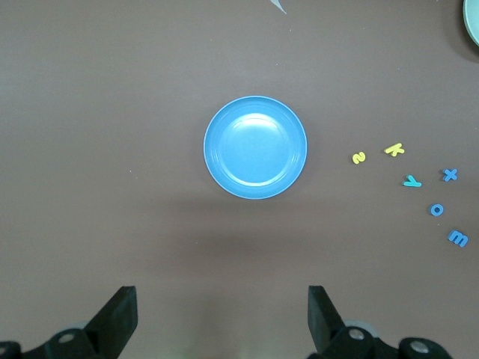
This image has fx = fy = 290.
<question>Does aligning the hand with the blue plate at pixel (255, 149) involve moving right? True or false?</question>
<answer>True</answer>
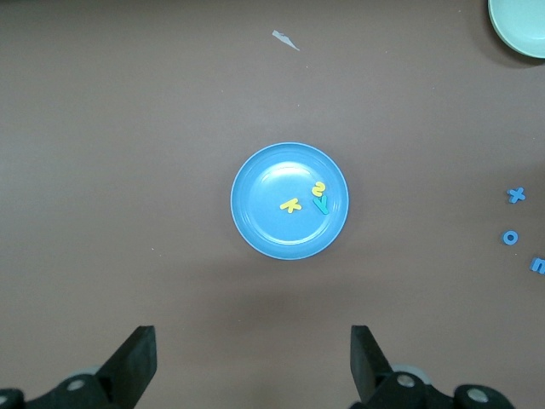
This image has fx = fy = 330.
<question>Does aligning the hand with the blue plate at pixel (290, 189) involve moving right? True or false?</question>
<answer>True</answer>
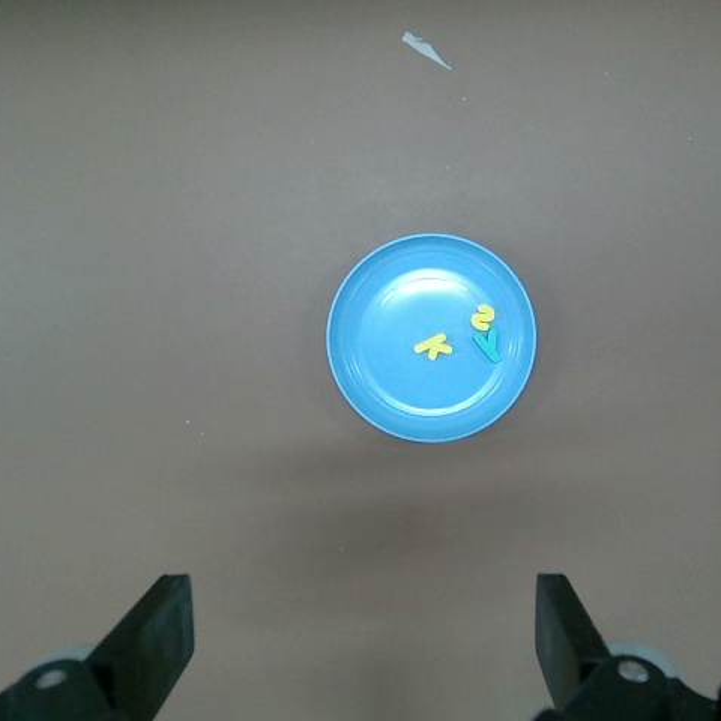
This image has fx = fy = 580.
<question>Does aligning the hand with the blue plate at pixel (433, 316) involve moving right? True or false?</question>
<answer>True</answer>
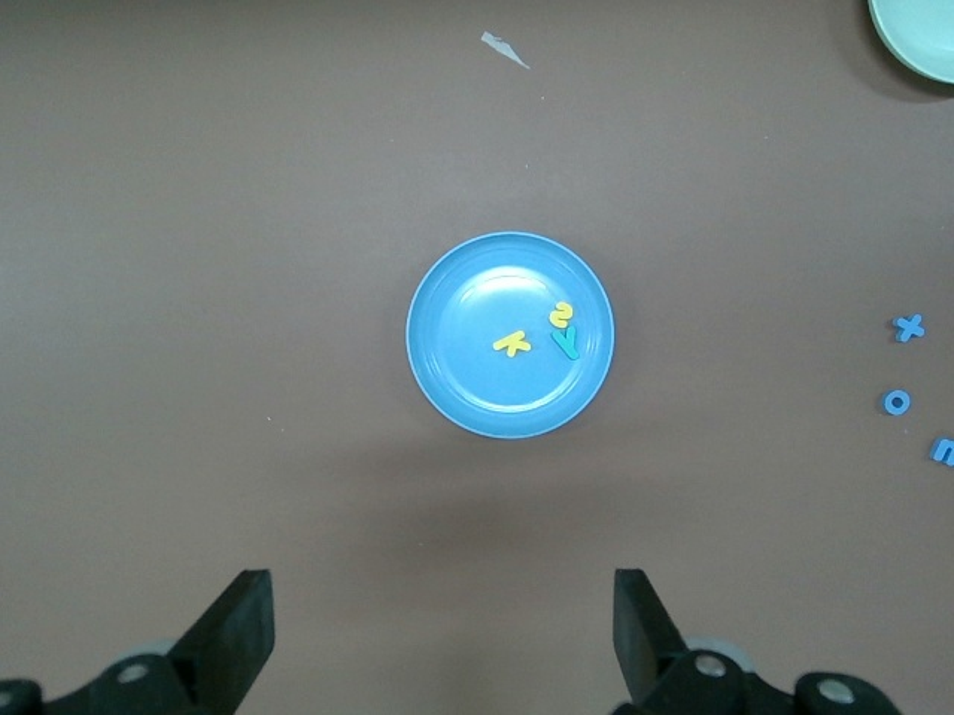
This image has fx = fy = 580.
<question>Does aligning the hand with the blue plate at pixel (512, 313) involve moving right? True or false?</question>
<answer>True</answer>
